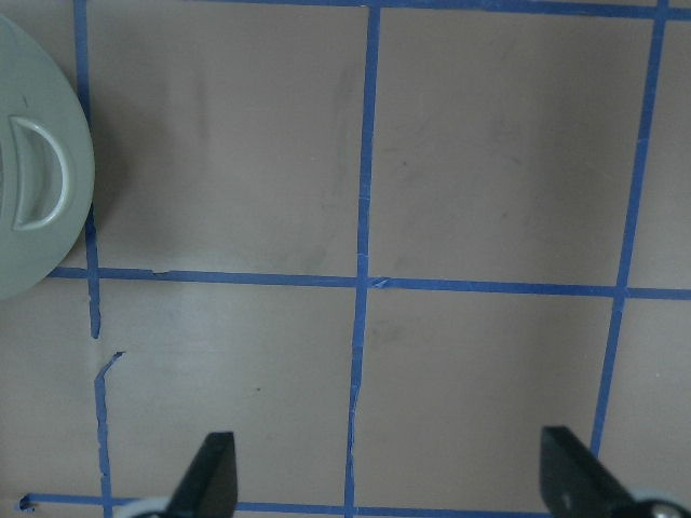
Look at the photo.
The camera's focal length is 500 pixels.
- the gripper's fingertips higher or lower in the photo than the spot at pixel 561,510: higher
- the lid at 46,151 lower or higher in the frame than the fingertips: higher
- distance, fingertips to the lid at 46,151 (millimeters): 306
